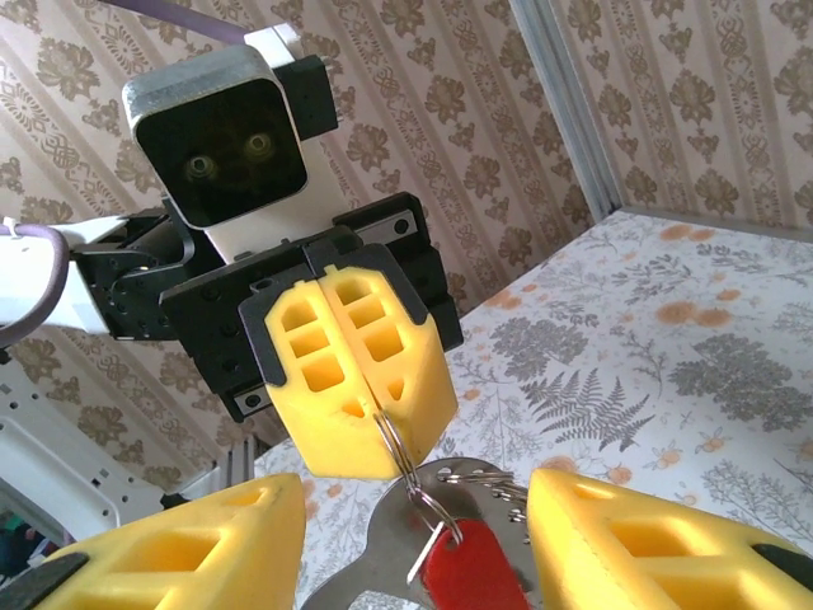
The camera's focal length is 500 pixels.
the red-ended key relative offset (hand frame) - right by 1.4 centimetres, down by 4.2 centimetres, forward by 1.3 centimetres
